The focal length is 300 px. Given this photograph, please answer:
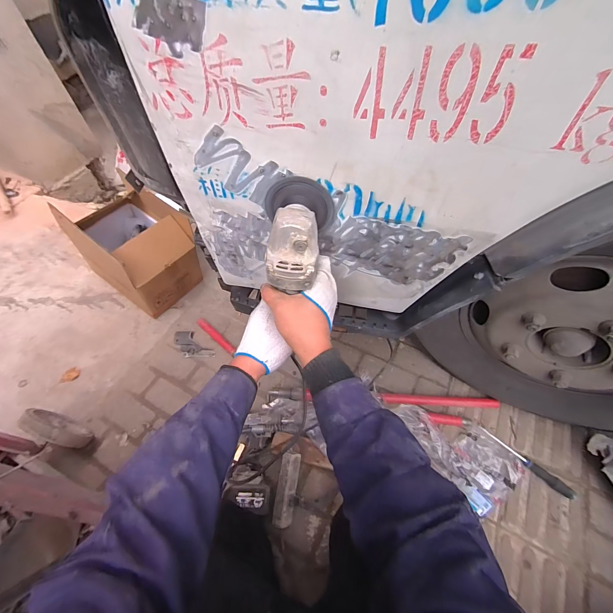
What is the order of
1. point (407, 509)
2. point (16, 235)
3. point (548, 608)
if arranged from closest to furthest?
point (407, 509)
point (548, 608)
point (16, 235)

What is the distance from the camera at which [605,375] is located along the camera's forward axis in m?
0.618

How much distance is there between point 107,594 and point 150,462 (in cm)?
11.3

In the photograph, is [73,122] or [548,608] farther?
[73,122]

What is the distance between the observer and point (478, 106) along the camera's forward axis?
27.4 centimetres

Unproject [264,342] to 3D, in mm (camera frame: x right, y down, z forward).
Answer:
(-64, 54, 450)

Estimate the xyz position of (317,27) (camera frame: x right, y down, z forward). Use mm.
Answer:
(9, -235, 252)

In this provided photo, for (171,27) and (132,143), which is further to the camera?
(132,143)

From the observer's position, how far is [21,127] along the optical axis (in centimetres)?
122.4

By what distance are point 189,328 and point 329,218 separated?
0.906 meters

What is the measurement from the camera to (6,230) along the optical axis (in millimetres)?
1243

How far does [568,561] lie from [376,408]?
0.816 metres

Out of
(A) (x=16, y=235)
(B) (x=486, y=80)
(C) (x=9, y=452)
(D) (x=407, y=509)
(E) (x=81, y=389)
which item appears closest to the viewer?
(B) (x=486, y=80)

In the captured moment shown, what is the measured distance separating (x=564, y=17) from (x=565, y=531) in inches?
41.40

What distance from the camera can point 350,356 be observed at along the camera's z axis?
41.07 inches

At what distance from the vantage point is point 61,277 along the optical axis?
1.219 metres

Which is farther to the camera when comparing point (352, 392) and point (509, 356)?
point (509, 356)

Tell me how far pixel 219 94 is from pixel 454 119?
238 millimetres

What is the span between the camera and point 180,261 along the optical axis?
41.48 inches

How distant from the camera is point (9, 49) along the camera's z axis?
1101mm

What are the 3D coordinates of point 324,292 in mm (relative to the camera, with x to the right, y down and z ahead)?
(25, -19, 414)

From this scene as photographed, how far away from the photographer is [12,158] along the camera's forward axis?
1.250m

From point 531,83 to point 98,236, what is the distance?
1247 mm
